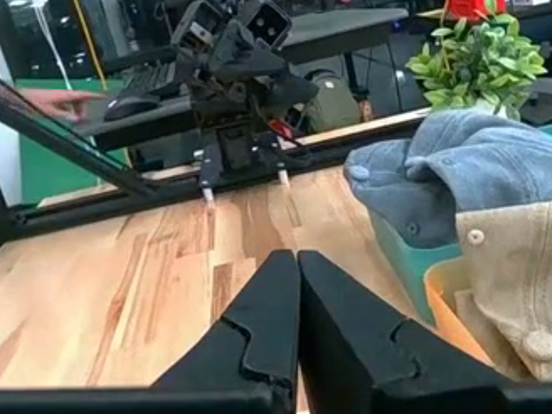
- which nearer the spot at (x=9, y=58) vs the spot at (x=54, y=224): the spot at (x=54, y=224)
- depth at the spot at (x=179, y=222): 697 millimeters
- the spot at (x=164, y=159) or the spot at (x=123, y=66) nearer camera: the spot at (x=164, y=159)
